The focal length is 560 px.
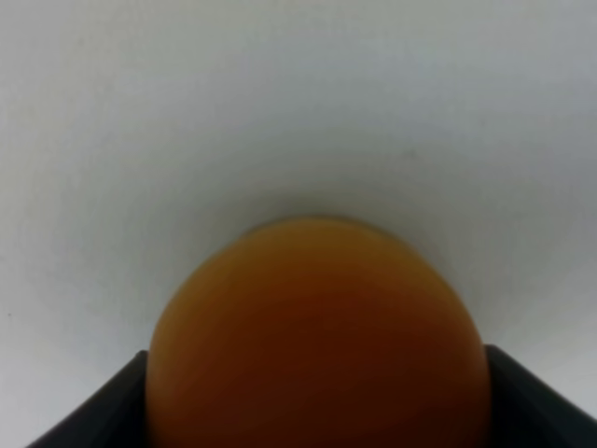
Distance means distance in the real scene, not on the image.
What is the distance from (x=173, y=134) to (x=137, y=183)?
0.012m

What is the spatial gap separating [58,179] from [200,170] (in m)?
0.026

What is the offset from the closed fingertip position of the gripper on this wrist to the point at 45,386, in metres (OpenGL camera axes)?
(-0.059, -0.005, 0.000)

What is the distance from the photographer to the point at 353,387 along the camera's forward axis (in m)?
0.082

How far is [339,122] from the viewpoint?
0.103 metres

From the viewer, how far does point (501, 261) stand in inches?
4.57

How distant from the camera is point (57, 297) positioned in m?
0.115

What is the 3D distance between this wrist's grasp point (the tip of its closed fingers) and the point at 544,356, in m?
0.050

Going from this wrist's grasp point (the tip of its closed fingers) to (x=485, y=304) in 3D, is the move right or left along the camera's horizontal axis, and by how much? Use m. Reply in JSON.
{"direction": "right", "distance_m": 0.035}

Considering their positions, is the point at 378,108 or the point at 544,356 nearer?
the point at 378,108

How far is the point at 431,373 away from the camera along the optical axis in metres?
0.086

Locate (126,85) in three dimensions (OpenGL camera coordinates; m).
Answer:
(-0.031, 0.025, -0.100)

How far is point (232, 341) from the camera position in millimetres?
85

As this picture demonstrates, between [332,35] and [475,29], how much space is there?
0.081ft

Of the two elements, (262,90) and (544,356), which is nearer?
(262,90)

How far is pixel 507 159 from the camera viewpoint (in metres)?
0.108

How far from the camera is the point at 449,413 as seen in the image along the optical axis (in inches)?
3.38

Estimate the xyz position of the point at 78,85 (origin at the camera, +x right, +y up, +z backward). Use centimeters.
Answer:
(-3.9, 2.5, -9.9)

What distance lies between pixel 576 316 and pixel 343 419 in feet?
0.222

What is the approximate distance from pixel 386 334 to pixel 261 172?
4.0 cm

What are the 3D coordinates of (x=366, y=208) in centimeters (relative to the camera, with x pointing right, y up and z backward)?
(1.2, 0.3, -11.0)

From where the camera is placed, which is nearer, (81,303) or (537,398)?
(537,398)

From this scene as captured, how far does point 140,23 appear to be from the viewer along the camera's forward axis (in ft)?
0.314
